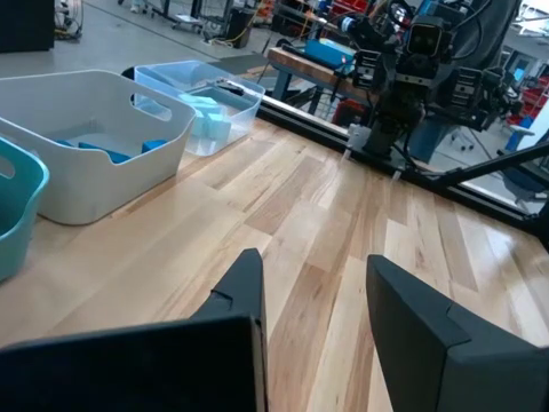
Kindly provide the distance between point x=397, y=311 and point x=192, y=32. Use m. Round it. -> 5.10 m or so.
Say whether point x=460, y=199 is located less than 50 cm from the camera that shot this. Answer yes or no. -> no
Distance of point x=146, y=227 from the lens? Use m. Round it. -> 0.37 m.
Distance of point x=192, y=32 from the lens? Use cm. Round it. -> About 461 cm from the camera.
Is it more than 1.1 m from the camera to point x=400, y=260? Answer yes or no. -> no
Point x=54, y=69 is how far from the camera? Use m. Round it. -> Approximately 2.70 m.
